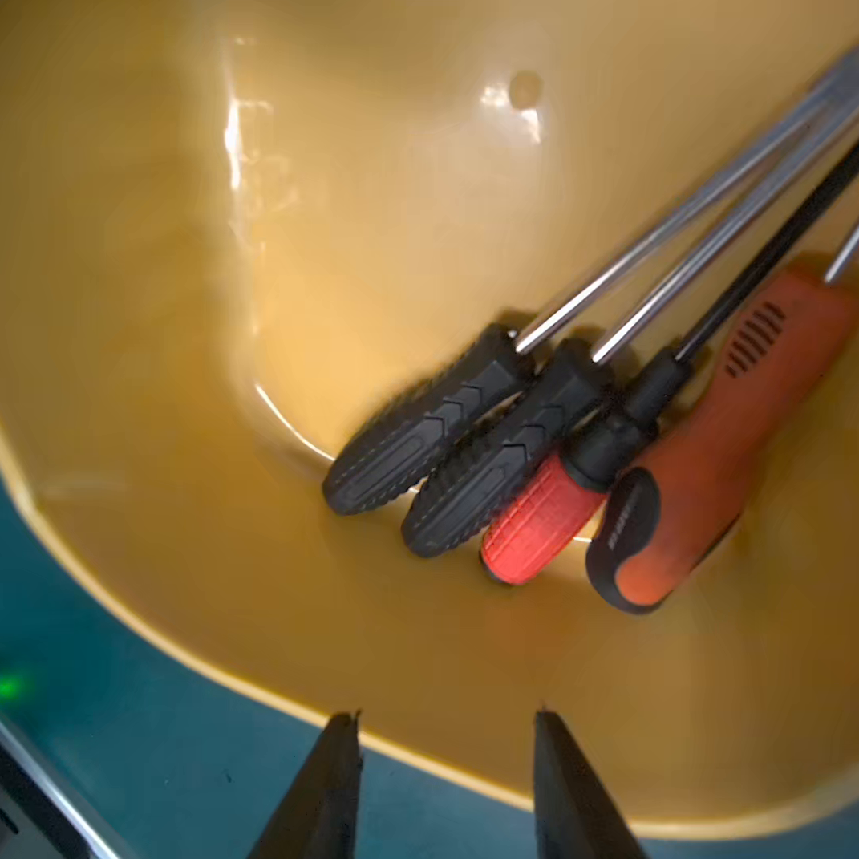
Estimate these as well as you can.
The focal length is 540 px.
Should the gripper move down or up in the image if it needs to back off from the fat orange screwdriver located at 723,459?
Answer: down
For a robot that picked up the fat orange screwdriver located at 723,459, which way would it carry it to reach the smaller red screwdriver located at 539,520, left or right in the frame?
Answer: left
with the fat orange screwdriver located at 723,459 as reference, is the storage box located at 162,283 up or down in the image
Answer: up
